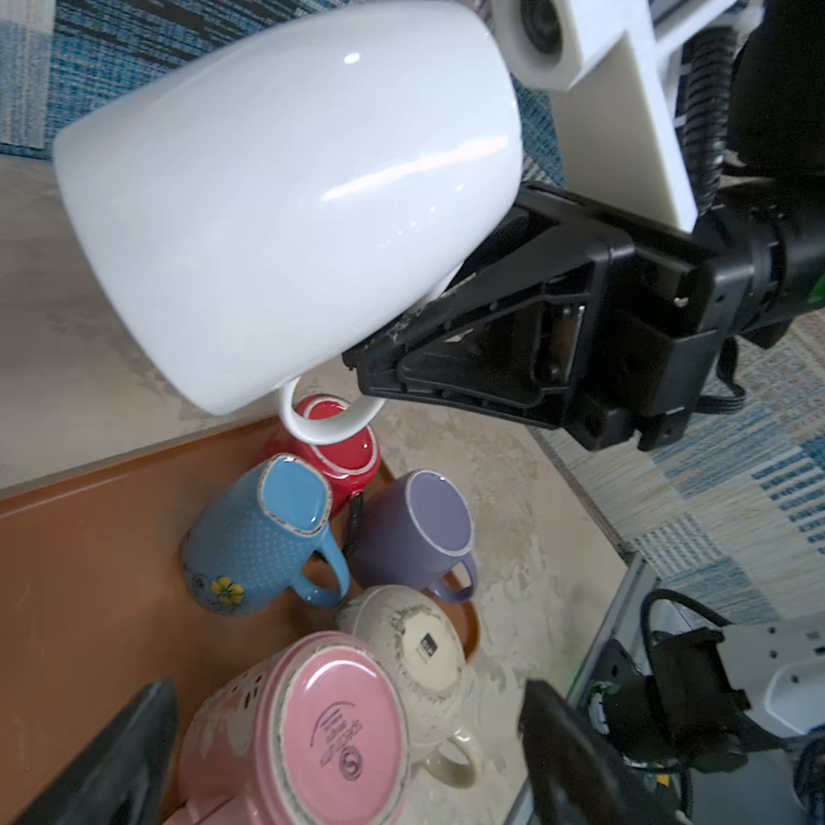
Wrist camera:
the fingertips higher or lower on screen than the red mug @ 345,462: lower
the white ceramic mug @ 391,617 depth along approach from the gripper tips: 150 mm
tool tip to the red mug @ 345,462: 265 mm
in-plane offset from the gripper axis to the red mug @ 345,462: 1 mm right, then 115 mm down
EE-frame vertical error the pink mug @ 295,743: 131 mm down
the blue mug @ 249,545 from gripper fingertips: 203 mm
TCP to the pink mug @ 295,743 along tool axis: 58 mm
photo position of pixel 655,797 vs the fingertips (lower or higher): lower
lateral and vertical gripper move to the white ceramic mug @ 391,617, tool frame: 31 mm right, then 169 mm down
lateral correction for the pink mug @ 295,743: left
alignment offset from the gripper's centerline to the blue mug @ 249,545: 59 mm left, then 115 mm down
